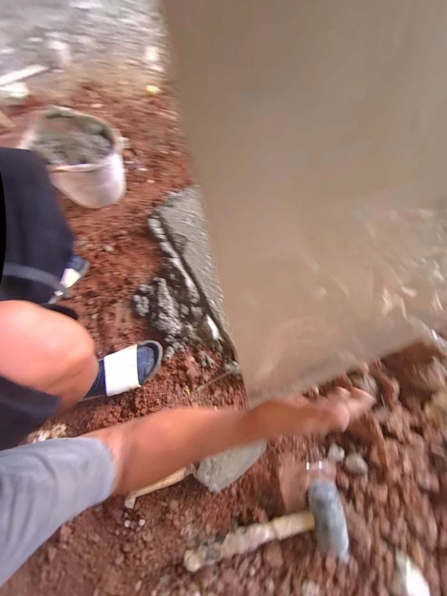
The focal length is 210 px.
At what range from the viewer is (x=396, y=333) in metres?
0.550

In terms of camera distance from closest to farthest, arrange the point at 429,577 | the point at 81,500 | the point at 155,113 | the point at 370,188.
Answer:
the point at 81,500 < the point at 429,577 < the point at 155,113 < the point at 370,188

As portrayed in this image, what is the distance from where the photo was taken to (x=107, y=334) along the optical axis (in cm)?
59.9

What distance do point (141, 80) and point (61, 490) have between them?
5.719 ft

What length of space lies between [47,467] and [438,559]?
712mm

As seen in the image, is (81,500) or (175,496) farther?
(175,496)

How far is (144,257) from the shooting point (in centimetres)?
69.6

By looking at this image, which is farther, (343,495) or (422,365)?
(422,365)

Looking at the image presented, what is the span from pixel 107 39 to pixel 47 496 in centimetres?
208.2

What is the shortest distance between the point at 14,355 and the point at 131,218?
26.52 inches

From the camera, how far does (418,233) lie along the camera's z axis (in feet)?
2.921

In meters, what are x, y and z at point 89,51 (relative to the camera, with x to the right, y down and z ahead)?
(-0.797, -1.467, 1.230)

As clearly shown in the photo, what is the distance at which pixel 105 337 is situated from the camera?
59.6 cm

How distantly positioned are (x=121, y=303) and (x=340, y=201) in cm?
158.8

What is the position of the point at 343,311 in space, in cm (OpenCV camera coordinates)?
(39.0, 4.2, 67.1)

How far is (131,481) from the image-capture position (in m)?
0.265

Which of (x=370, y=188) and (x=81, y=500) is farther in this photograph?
(x=370, y=188)

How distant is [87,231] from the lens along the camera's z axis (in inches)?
29.20

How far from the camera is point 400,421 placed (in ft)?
1.562

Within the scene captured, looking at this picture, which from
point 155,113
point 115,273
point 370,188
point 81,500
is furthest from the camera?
point 370,188

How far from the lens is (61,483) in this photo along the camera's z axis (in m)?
0.203

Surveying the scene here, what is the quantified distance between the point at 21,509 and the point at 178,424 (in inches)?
6.42

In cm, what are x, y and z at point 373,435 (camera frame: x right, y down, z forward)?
(32.5, 29.8, 44.8)
